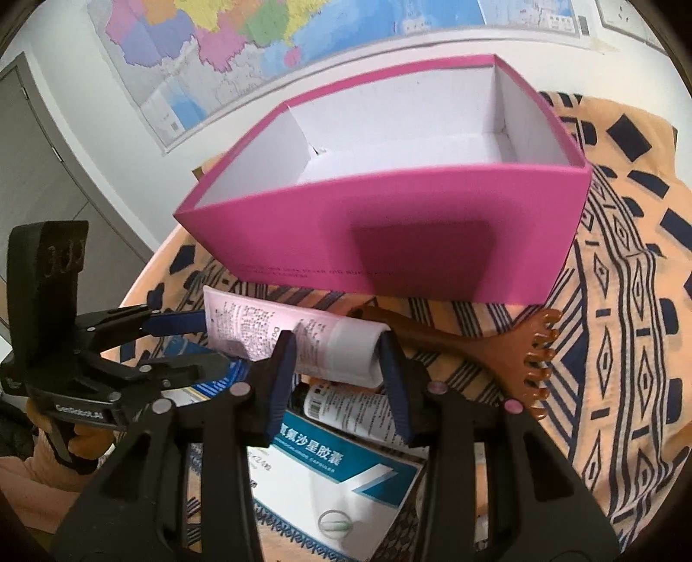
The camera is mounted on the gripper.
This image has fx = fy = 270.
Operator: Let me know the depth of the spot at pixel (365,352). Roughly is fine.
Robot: Roughly 11 centimetres.
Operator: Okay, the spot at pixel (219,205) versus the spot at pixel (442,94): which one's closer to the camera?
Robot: The spot at pixel (219,205) is closest.
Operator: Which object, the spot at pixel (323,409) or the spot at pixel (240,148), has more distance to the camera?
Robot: The spot at pixel (240,148) is more distant.
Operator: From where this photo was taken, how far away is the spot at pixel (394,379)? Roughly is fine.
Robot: Maybe 9 centimetres.
